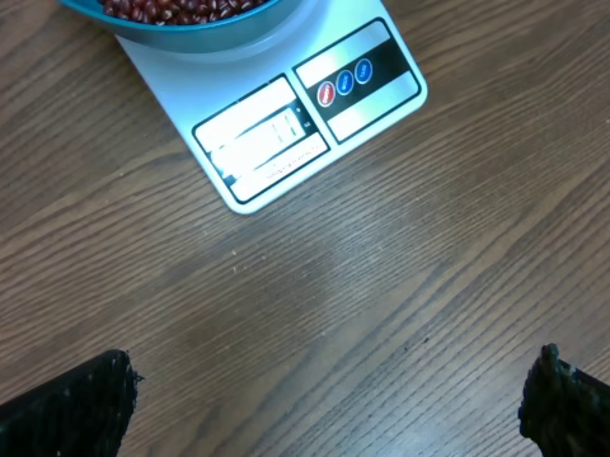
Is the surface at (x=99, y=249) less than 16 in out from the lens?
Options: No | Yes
Yes
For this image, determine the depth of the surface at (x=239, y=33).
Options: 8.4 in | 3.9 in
8.4 in
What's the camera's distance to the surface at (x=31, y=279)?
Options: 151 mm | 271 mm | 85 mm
271 mm
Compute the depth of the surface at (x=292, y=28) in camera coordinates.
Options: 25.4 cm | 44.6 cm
25.4 cm
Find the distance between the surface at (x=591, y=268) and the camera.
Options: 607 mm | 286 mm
286 mm
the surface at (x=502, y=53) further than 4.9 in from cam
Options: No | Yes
Yes
